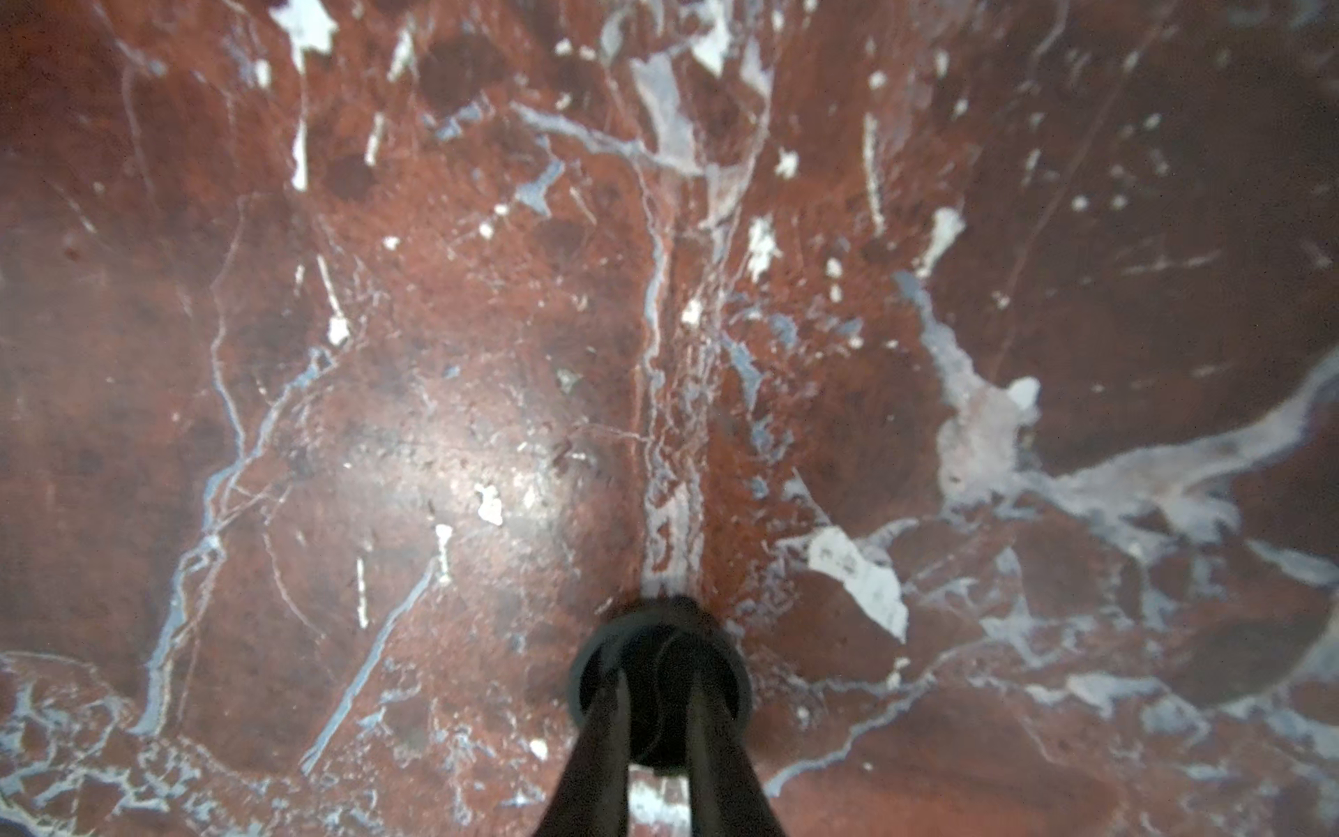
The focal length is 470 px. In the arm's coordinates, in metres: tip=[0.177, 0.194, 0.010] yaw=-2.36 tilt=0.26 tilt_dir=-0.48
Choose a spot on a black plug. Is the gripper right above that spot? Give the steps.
Black plug: at (660, 724)
Spot straight below the gripper: (657, 690)
Gap right in the picture ≈ 0.001 m
Gap up in the picture ≈ -0.006 m
Picture right, in the arm's axes = (cos(yaw), sin(yaw)) = (cos(-2.36), sin(-2.36)) = (-0.710, -0.704)
Picture up, in the arm's axes = (-sin(yaw), cos(yaw)) = (0.704, -0.710)
Move = gap right × picture right + gap up × picture up = 0.001 × (-0.710, -0.704) + (-0.006) × (0.704, -0.710) = (-0.005, 0.004) m
Goal = tip + move = (0.177, 0.194) + (-0.005, 0.004) = (0.172, 0.198) m
Distance to move = √((-0.005)² + 0.004²) = 0.006 m
Lined up (within 0.02 m)? 0.006 < 0.02, so yes
